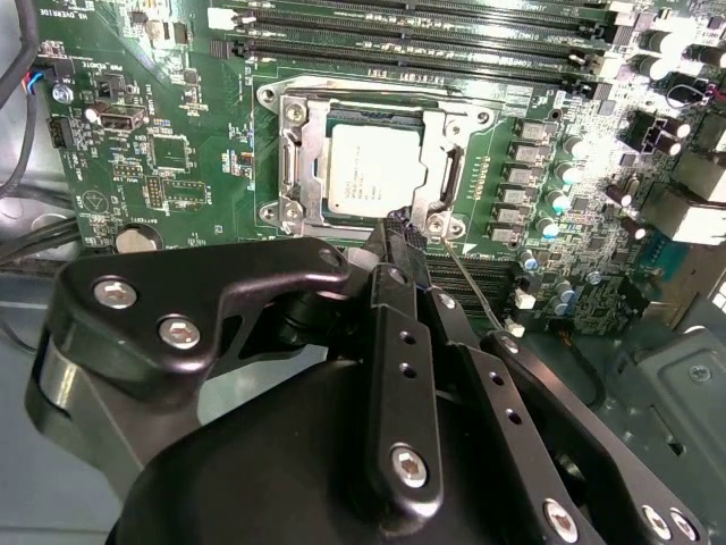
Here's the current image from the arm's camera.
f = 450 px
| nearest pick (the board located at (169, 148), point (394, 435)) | Point (394, 435). |
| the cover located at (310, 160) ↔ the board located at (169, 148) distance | 7 cm. |
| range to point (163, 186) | 21 cm. |
